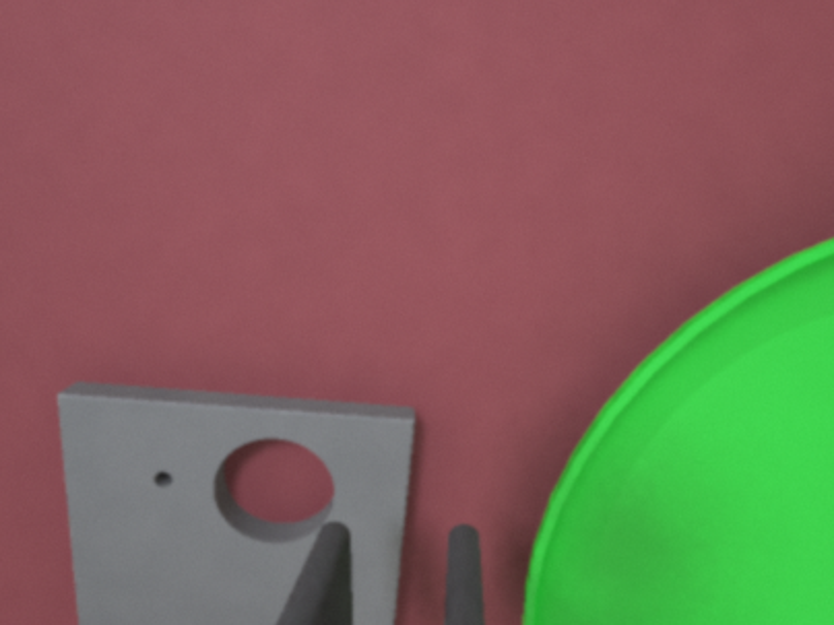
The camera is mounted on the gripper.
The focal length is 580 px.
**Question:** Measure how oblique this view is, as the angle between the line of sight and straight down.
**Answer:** 12°

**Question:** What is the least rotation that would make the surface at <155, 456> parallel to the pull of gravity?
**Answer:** 90°

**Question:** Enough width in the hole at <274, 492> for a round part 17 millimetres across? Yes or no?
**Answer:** yes

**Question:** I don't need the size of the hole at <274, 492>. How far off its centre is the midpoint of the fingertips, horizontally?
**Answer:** 31 millimetres

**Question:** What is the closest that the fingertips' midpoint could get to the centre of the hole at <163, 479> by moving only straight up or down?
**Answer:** 57 millimetres

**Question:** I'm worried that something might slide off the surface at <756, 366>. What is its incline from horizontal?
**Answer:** 0°

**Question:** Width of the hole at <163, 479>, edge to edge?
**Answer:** 4 millimetres

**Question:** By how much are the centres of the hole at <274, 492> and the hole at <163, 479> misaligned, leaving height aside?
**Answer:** 26 millimetres

